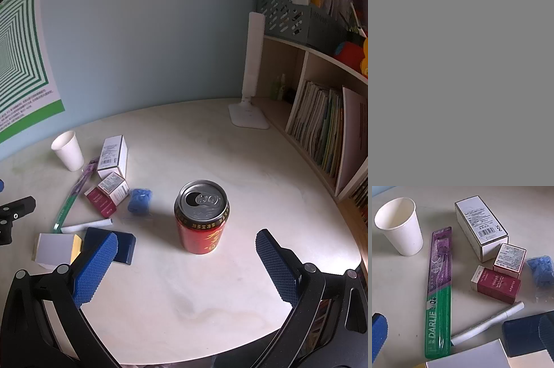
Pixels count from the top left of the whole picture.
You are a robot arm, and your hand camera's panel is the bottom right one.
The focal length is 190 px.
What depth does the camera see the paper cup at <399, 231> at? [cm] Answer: Approximately 25.9 centimeters
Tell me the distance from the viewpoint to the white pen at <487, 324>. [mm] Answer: Approximately 238 millimeters
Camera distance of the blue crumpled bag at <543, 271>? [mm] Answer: Approximately 260 millimeters
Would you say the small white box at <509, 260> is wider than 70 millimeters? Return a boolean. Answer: False
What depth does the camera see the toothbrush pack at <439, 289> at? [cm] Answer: Approximately 27.1 centimeters
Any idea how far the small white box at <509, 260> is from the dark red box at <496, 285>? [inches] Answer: Approximately 1.5 inches
